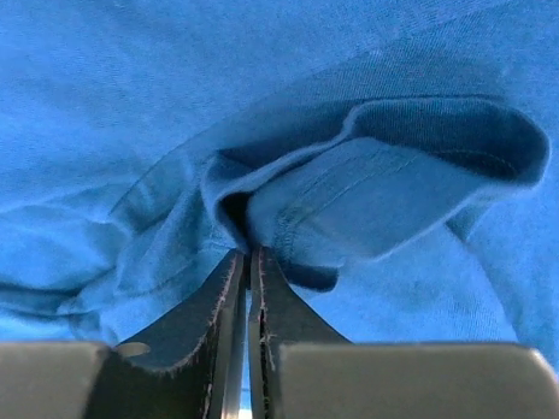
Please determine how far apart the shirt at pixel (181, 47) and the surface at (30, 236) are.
They're about 103 millimeters apart.
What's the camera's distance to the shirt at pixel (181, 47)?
It's about 126 millimeters away.
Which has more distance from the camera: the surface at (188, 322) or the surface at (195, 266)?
The surface at (195, 266) is deeper.
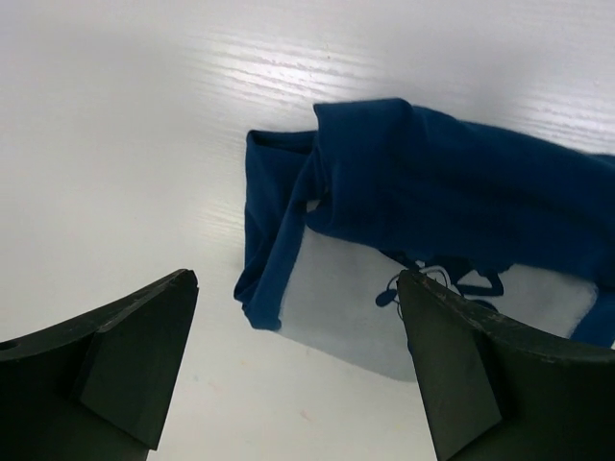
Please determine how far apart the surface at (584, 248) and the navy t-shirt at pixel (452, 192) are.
They're about 76 millimeters apart.
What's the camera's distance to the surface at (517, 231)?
It's about 203 millimeters away.
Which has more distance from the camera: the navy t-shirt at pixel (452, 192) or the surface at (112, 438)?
The navy t-shirt at pixel (452, 192) is deeper.
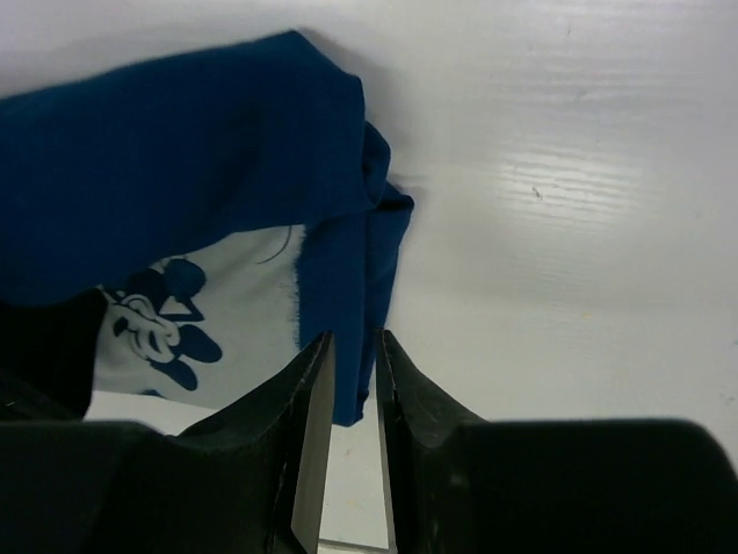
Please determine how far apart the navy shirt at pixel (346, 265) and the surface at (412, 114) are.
They're about 73 millimeters apart.
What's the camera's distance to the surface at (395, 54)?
It's about 181 millimeters away.
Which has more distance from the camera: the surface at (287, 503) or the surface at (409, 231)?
The surface at (409, 231) is deeper.
